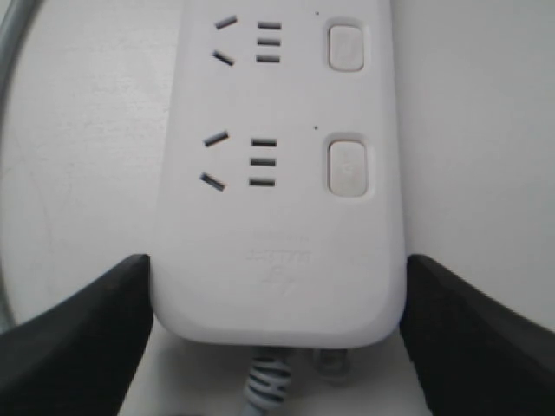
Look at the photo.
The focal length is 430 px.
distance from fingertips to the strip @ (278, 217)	25 mm
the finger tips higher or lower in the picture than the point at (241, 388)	higher
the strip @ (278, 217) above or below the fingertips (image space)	above
